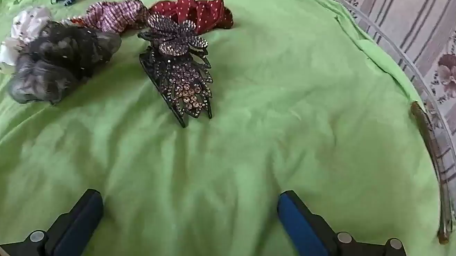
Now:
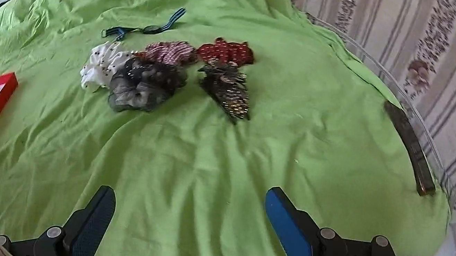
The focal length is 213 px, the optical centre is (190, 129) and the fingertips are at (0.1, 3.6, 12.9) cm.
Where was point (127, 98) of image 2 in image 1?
[27, 84]
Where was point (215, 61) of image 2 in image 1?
[159, 20]
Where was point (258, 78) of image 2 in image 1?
[236, 51]
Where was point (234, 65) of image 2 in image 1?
[190, 26]
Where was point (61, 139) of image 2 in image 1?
out of view
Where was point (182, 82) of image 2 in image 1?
[107, 56]
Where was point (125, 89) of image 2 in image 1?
[27, 71]
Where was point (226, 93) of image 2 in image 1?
[172, 73]
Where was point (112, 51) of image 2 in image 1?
[32, 17]
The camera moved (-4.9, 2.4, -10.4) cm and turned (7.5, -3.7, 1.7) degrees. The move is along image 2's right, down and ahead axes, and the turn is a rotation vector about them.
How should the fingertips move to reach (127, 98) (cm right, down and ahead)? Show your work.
Match in image 1: (27, 84)
Lens distortion: too large to triangulate
Estimated depth ≈ 24.9 cm
Right of the camera ≈ -7.6 cm
Down from the camera ≈ -3.9 cm
From the fingertips = (right, down, depth) - fingertips = (-7.6, -3.9, 24.9) - (0.1, 3.6, 12.9) = (-7.7, -7.5, 12.0) cm
Between the fingers? no
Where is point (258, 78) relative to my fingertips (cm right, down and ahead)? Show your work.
Match in image 1: (236, 51)
Lens distortion: too large to triangulate
Estimated depth ≈ 31.0 cm
Right of the camera ≈ 10.5 cm
Down from the camera ≈ -7.9 cm
From the fingertips = (right, down, depth) - fingertips = (10.5, -7.9, 31.0) - (0.1, 3.6, 12.9) = (10.4, -11.5, 18.1) cm
Between the fingers? no
